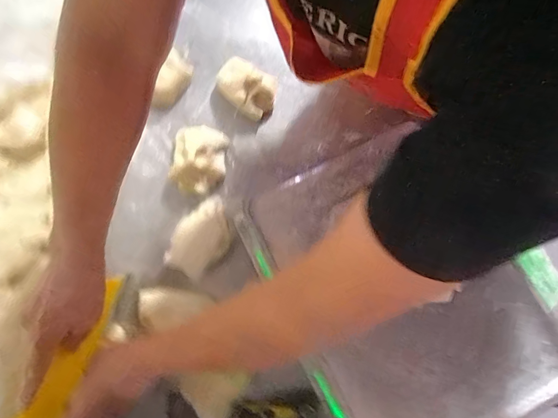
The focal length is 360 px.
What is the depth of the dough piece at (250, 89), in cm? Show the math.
Edges: (218, 72), (273, 106)
Physical span ≈ 10.1 cm
Span in the image = √((273 − 218)² + (106 − 72)²) = 65 px
Depth = focal length × physical span ÷ span in the image = 360 × 10.1 ÷ 65 = 55.9 cm
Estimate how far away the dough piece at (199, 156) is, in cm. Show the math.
Edges: (199, 125), (199, 196)
Physical span ≈ 10.5 cm
Span in the image = 196 − 125 = 71 px
Depth = focal length × physical span ÷ span in the image = 360 × 10.5 ÷ 71 = 53.2 cm
